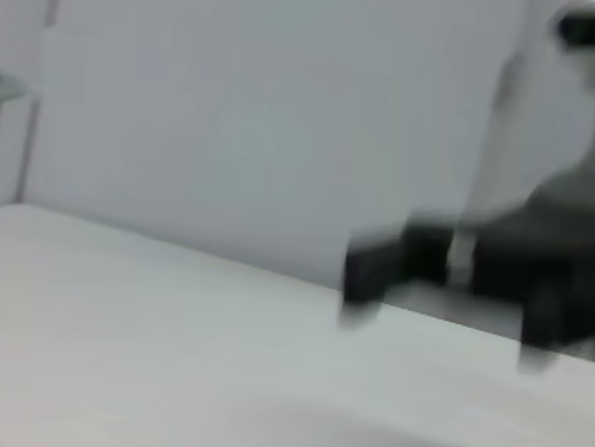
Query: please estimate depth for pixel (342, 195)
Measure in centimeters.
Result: 89.3 cm
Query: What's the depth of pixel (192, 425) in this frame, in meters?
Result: 0.573 m
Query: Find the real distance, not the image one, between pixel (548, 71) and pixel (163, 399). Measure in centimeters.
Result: 44.3 cm
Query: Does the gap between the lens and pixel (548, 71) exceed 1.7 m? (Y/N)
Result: N
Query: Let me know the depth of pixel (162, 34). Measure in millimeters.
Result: 887 mm
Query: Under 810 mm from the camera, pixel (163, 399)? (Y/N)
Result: Y
